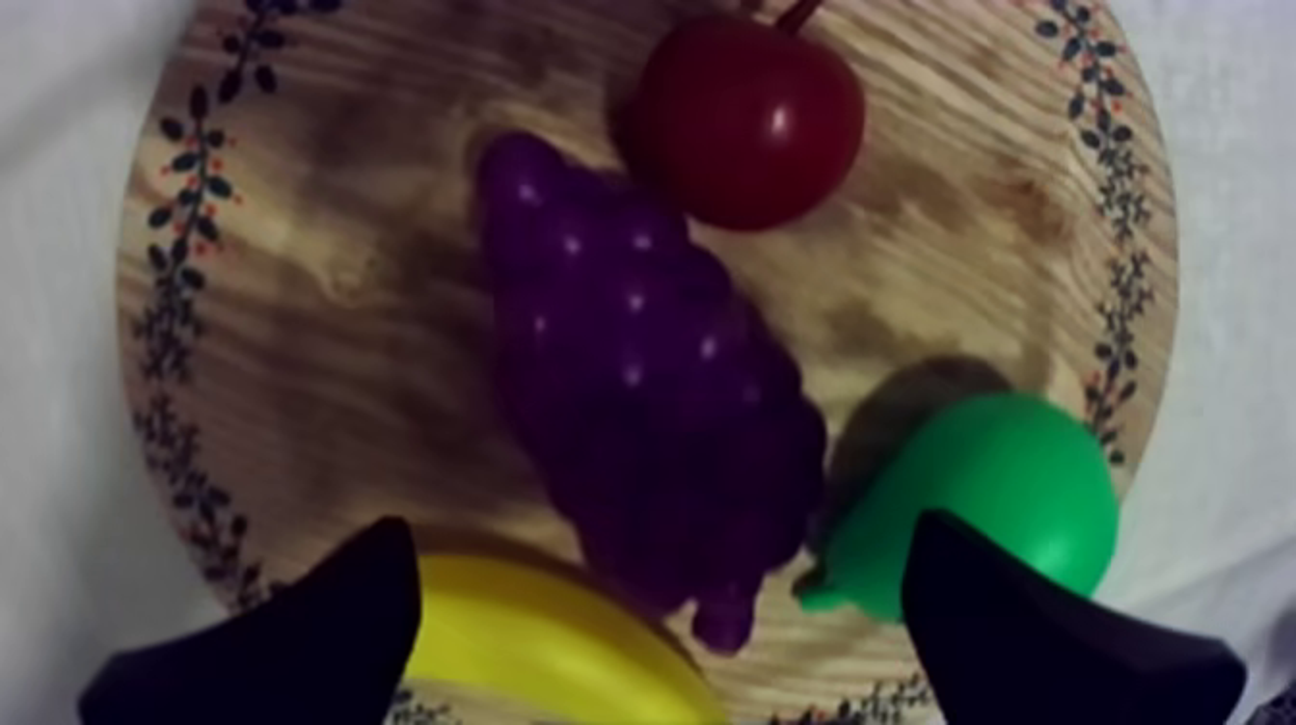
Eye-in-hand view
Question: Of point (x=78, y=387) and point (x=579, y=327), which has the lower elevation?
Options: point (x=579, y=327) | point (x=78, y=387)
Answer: point (x=78, y=387)

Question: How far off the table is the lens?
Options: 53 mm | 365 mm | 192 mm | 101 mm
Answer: 192 mm

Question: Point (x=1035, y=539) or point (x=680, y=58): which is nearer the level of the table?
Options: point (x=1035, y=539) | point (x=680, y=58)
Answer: point (x=680, y=58)

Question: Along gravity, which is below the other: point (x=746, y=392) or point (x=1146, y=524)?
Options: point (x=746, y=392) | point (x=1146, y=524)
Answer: point (x=1146, y=524)

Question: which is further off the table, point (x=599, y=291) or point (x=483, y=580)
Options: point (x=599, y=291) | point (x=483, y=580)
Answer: point (x=599, y=291)

